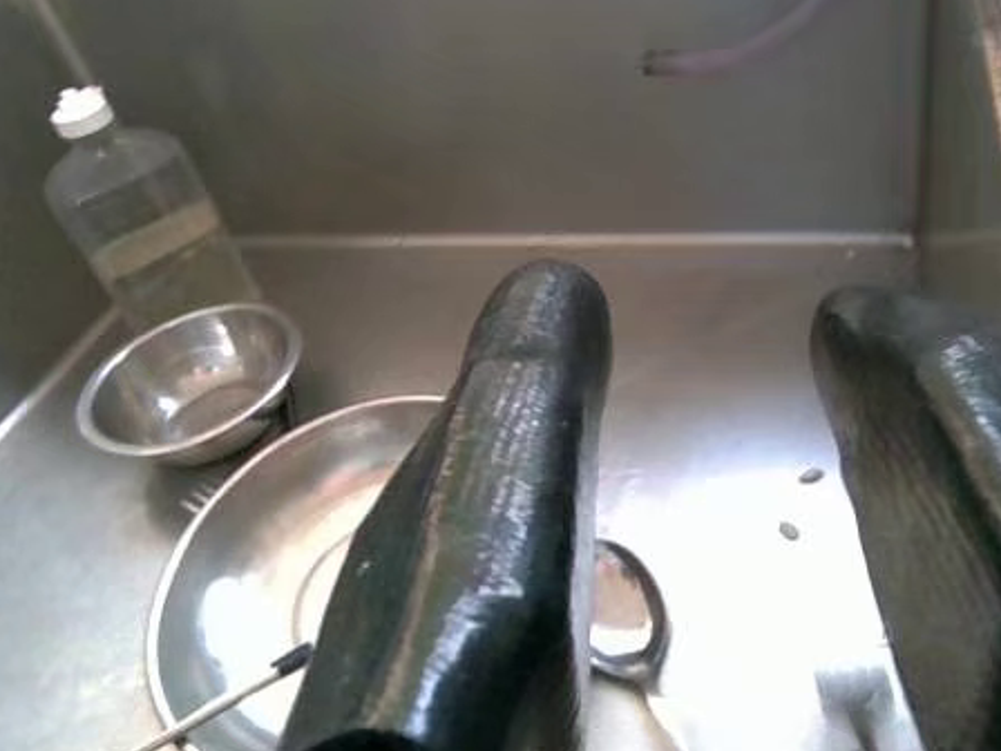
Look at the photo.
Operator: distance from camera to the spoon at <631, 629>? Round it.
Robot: The camera sees the spoon at <631, 629> at a depth of 13in.
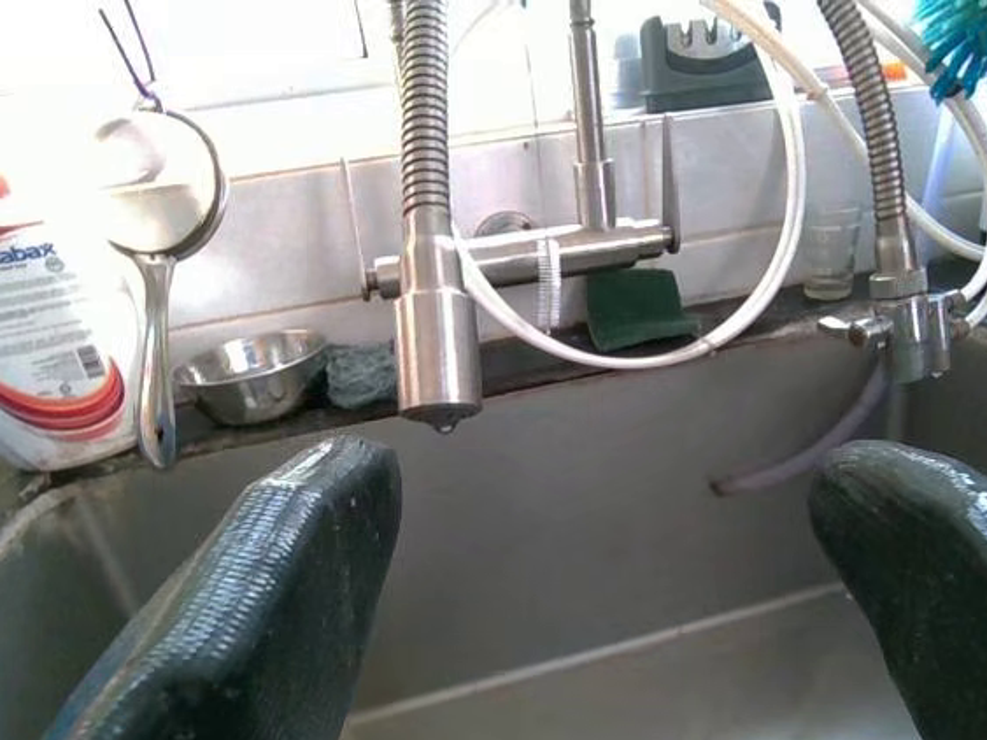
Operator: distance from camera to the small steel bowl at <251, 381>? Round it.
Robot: The camera sees the small steel bowl at <251, 381> at a depth of 15in.
